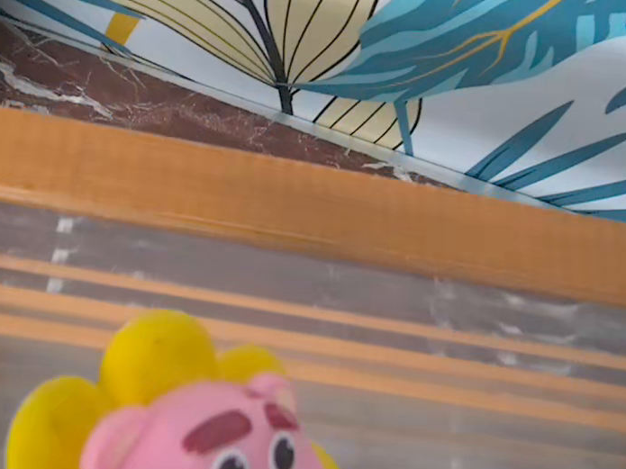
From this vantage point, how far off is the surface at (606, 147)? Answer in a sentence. The surface at (606, 147) has a depth from the camera of 49.6 cm.
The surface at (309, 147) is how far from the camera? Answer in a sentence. From the lens, the surface at (309, 147) is about 50.3 cm away.
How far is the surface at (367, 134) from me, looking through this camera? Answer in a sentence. Looking through the camera, the surface at (367, 134) is about 53.3 cm away.
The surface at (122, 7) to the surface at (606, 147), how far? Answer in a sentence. In the real scene, the surface at (122, 7) and the surface at (606, 147) are separated by 38.6 cm, point to point.
